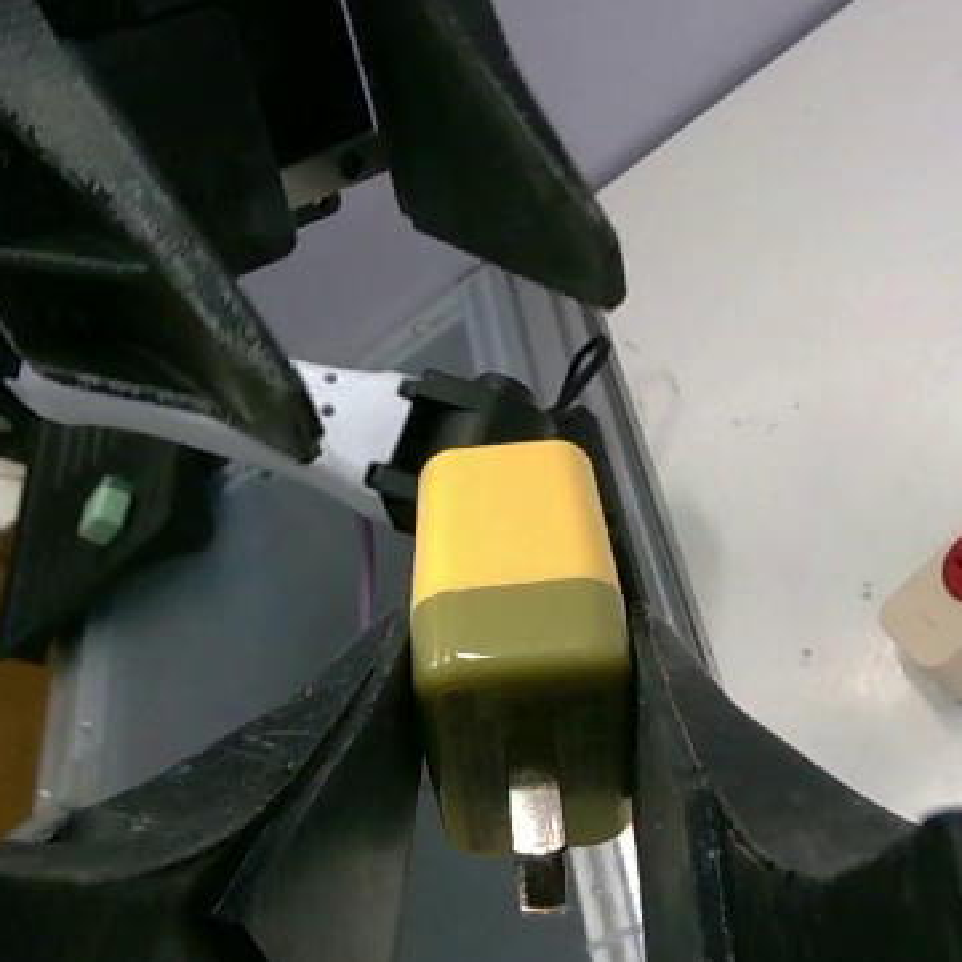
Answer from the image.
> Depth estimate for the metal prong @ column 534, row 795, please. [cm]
13
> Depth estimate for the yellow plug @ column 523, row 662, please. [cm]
12
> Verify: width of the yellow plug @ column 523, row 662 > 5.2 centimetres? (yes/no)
No
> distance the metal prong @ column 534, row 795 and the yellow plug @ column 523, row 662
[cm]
2
